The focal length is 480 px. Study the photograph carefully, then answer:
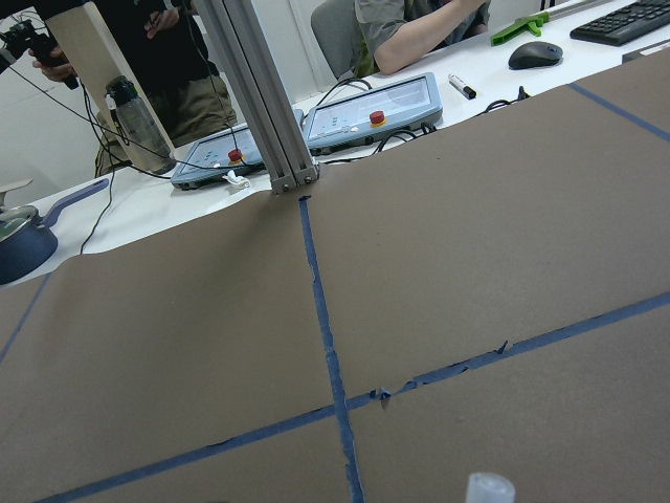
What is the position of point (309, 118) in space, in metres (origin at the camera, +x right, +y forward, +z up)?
(-0.061, 1.103, 0.298)

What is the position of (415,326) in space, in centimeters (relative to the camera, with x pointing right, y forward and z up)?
(6.8, 41.5, -6.6)

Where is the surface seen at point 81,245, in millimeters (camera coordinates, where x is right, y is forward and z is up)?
(-541, 1026, 9)

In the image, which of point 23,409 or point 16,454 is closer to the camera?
point 16,454

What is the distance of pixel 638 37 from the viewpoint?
974 mm

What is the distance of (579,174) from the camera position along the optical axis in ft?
1.67

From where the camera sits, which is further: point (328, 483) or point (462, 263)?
point (462, 263)

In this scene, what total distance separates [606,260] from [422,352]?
175 millimetres

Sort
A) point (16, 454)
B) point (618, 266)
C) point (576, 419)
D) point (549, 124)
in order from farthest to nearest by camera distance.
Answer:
point (549, 124), point (16, 454), point (618, 266), point (576, 419)

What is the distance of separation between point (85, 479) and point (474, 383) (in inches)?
12.74

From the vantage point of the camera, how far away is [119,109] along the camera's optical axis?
1144mm

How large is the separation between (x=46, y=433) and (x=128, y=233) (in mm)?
601

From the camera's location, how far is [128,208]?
1104 millimetres

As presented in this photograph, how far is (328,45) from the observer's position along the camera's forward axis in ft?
5.55

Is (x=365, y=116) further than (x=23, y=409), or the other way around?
(x=365, y=116)

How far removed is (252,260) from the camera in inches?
22.73

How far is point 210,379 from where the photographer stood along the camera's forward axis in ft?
1.45

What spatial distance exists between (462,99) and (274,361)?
0.77 m

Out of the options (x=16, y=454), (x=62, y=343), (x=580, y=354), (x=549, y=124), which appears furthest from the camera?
(x=549, y=124)

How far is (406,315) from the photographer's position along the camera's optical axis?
428mm

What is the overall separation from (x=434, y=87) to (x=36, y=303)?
822 mm

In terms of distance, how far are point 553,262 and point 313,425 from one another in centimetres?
24.7

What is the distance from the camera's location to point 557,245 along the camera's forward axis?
43.8 cm
